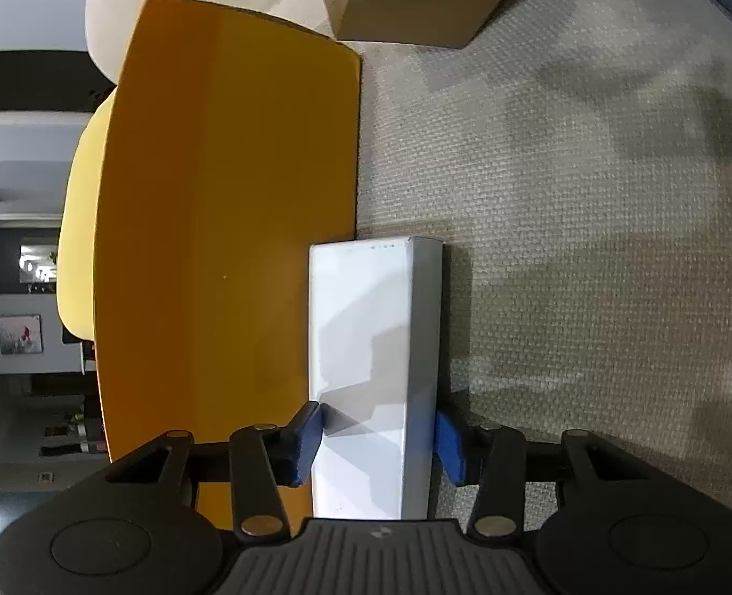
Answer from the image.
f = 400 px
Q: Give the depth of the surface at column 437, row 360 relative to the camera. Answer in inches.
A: Approximately 5.5 inches.
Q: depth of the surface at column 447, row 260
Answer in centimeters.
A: Looks like 15.0 centimeters.
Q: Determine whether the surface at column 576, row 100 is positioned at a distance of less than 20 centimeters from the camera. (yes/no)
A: Yes
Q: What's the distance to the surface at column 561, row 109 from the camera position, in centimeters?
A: I'd say 11.2 centimeters.
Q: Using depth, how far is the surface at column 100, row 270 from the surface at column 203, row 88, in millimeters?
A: About 88 millimeters apart.
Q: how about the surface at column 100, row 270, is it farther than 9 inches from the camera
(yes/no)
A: No
